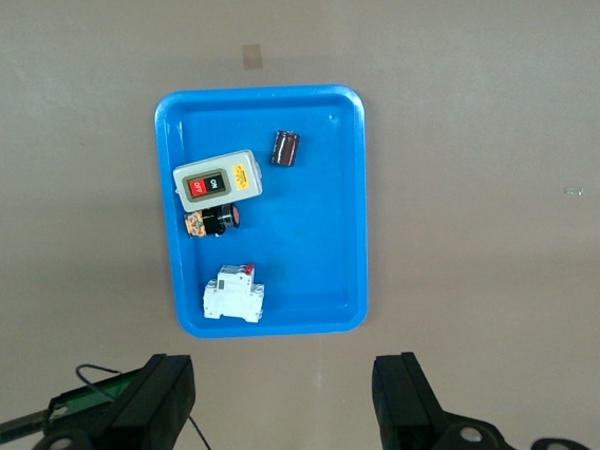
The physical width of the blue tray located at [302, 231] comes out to 26 cm.
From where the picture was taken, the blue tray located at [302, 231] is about 57 cm away.
